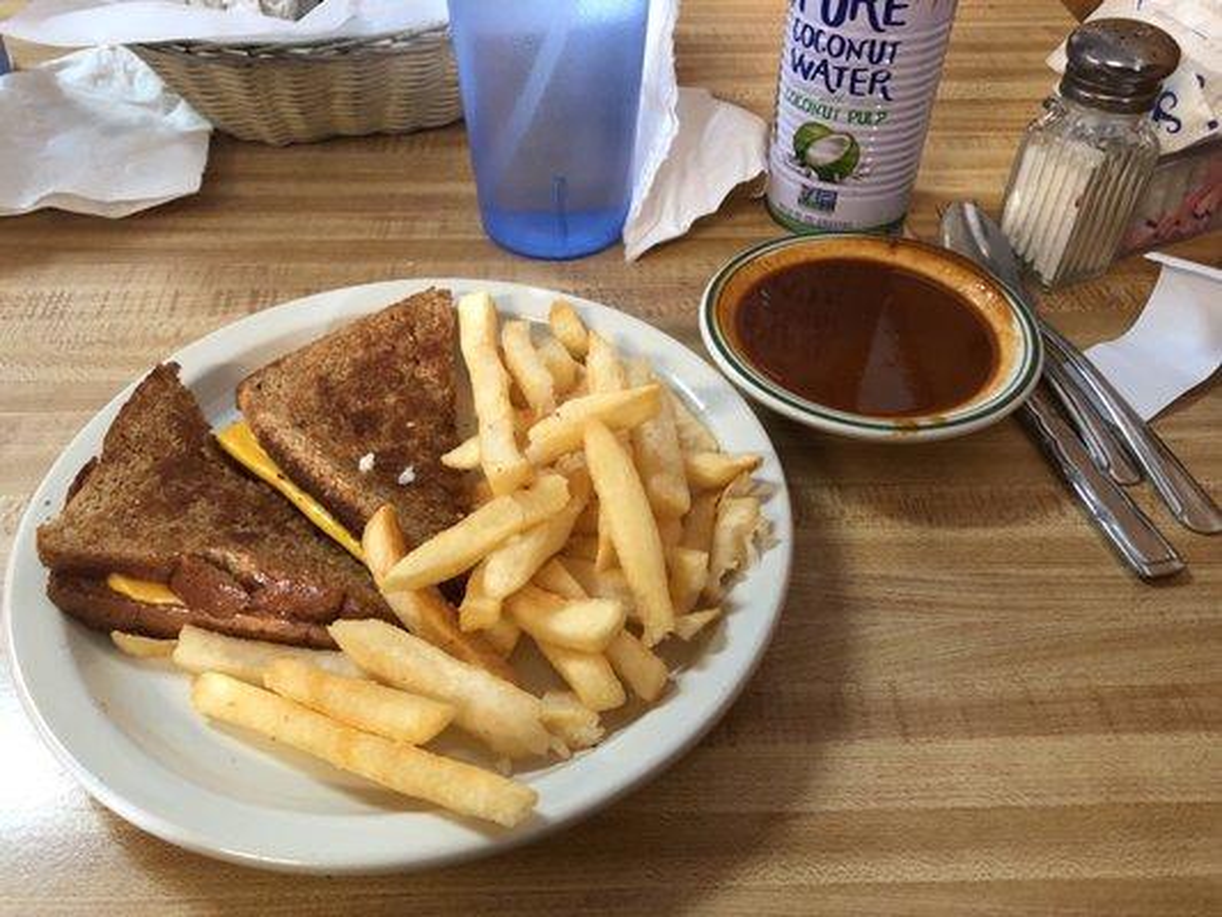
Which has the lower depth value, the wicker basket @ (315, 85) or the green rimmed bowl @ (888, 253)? The green rimmed bowl
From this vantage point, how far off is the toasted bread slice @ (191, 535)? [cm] 54.8cm
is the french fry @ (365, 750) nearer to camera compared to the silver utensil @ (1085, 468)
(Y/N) Y
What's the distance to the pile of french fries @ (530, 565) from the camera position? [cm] 50.7cm
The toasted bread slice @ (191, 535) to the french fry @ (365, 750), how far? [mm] 123mm
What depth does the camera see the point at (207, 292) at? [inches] 28.2in
